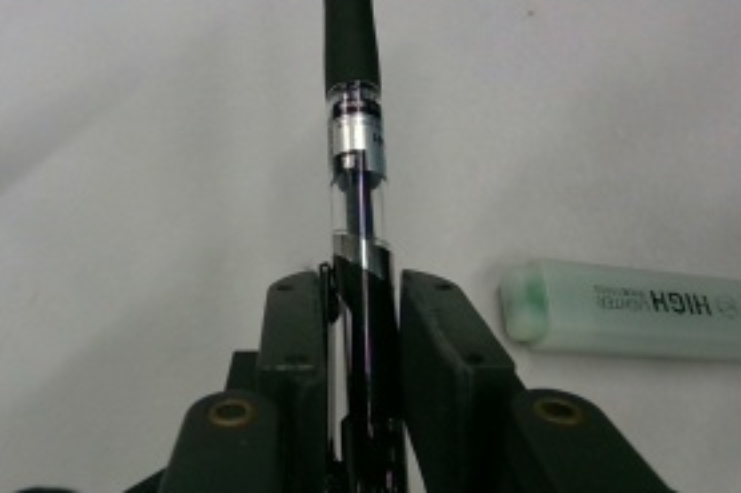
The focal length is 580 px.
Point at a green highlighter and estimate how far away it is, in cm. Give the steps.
Position in the image: (579, 307)
Endpoints: (687, 355), (691, 275)
Size in the image = sqrt((691 - 687)^2 + (355 - 275)^2) = 80 px
Actual size: about 2.3 cm
Depth = focal length * actual size / size in the image = 580 * 2.3 / 80 = 16.7 cm
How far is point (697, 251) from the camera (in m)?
0.191
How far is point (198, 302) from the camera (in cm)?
15.3
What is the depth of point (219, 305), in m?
0.154
